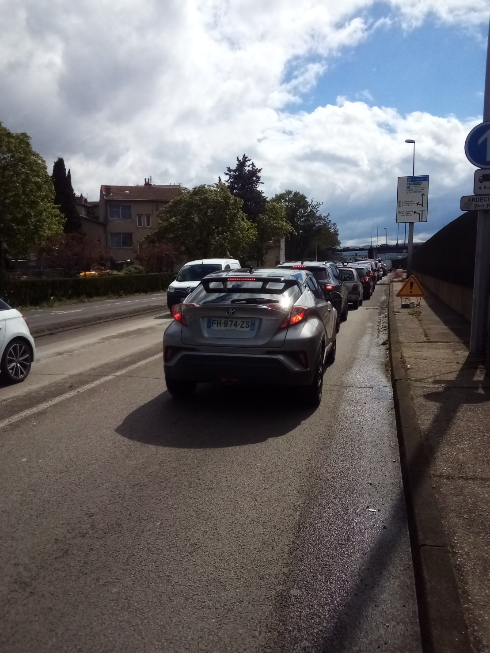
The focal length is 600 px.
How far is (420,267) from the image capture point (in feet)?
144

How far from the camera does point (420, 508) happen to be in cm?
388

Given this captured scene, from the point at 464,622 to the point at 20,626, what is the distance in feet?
6.71

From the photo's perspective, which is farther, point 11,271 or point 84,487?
point 11,271

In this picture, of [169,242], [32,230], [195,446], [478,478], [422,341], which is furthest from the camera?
[169,242]

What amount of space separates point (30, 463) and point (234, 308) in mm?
2651

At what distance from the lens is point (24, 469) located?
4.92 meters

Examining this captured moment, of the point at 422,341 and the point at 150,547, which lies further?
the point at 422,341

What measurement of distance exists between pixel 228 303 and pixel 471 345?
5.26 m

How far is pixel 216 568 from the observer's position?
11.1ft

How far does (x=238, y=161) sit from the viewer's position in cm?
7399

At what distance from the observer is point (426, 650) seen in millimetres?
2603

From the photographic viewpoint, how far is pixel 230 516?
160 inches

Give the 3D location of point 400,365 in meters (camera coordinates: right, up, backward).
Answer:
(2.40, -0.60, -9.30)

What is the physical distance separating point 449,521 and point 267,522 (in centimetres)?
115

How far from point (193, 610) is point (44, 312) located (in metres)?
22.7

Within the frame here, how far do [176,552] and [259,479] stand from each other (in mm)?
1325

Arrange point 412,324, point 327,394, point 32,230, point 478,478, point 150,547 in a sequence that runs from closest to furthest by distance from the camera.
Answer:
point 150,547 < point 478,478 < point 327,394 < point 412,324 < point 32,230

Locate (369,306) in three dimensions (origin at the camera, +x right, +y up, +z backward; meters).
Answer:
(5.18, 0.84, -25.10)

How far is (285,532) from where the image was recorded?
12.6 feet

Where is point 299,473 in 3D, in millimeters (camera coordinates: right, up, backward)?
(447, -1201, -4915)

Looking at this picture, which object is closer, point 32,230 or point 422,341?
point 422,341

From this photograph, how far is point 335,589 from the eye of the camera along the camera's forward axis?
10.4 feet
